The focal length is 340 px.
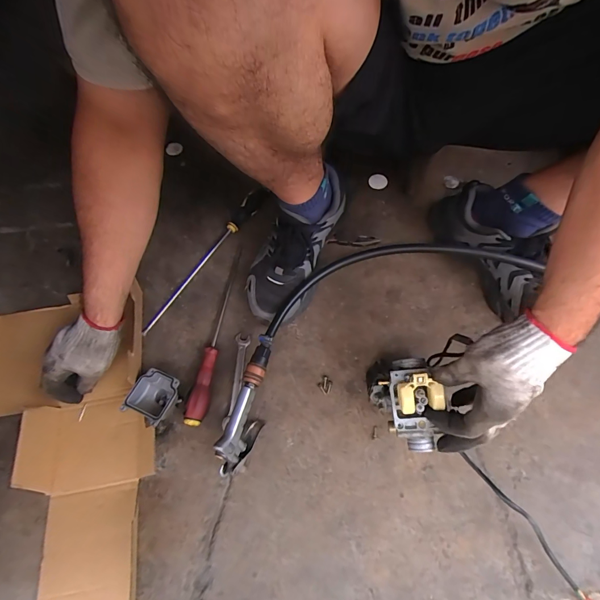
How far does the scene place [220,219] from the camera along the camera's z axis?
2.135ft

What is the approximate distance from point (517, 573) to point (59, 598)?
557 mm

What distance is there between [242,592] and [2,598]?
0.303m

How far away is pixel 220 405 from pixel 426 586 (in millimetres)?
344

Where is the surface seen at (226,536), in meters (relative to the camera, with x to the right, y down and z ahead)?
(-0.095, 0.304, 0.437)

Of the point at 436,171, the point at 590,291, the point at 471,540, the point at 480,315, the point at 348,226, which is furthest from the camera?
the point at 436,171

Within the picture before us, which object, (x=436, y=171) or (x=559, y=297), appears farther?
(x=436, y=171)

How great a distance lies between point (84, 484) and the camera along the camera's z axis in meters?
0.466

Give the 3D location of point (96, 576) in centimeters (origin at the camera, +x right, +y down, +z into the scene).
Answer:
(-25.4, 34.7, 42.4)

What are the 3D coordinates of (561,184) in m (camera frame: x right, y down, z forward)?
(0.323, -0.143, 0.420)

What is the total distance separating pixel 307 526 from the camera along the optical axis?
43.6cm

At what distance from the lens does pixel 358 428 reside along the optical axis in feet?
1.585

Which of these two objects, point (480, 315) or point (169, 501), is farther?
point (480, 315)

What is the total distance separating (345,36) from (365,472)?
471mm

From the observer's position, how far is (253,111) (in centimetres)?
22.5

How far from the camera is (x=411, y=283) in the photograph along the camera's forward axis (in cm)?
57.4

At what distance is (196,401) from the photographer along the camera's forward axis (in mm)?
475

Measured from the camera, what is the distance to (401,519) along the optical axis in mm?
437

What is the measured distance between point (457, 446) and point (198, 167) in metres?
0.613

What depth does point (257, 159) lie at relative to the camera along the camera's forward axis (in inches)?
11.67

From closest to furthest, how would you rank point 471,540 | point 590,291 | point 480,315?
point 590,291
point 471,540
point 480,315

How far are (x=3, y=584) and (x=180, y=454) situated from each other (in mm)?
259

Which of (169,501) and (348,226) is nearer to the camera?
(169,501)
